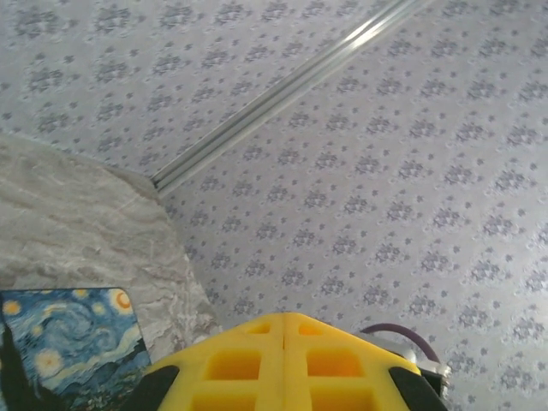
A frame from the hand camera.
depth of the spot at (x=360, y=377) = 6.2 cm.
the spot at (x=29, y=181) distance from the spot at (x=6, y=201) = 5.8 cm.
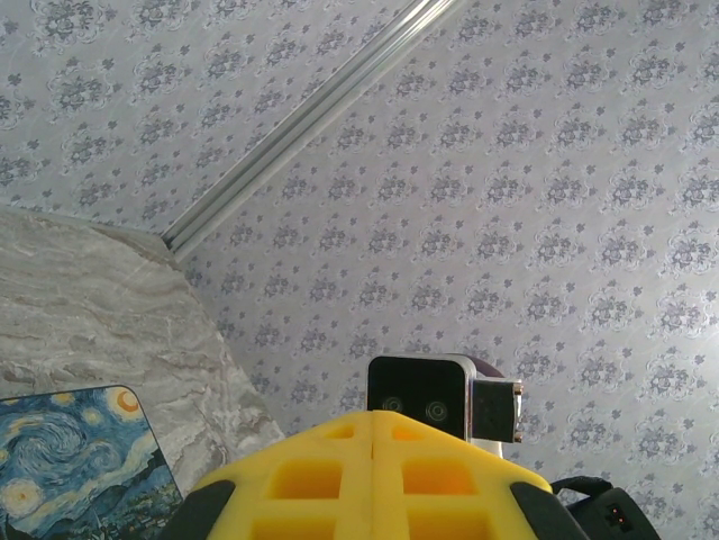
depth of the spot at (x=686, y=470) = 58.6 cm.
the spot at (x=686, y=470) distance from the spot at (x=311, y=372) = 55.3 cm.
